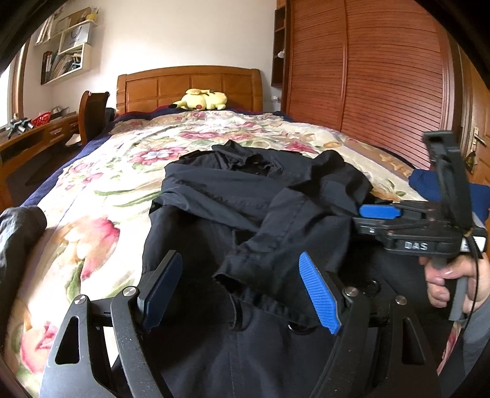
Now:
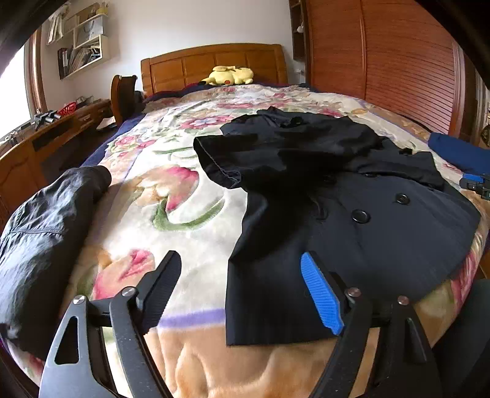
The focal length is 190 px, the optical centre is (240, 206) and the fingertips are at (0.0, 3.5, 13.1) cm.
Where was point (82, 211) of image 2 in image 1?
[13, 263]
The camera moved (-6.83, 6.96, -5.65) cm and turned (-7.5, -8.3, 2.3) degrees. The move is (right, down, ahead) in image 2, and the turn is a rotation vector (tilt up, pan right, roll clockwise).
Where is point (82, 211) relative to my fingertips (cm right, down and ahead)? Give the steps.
Same point in image 1: (13, 263)
Lens distortion: too large to triangulate
Depth by eye ≈ 21.6 cm
Right of the camera ≈ -24.2 cm
Down from the camera ≈ 0.8 cm
Offset = (right, down, depth) - fingertips = (-24.2, 0.8, 21.6) - (0.0, 3.5, 13.1) = (-24.2, -2.7, 8.5) cm
Between the fingers? no
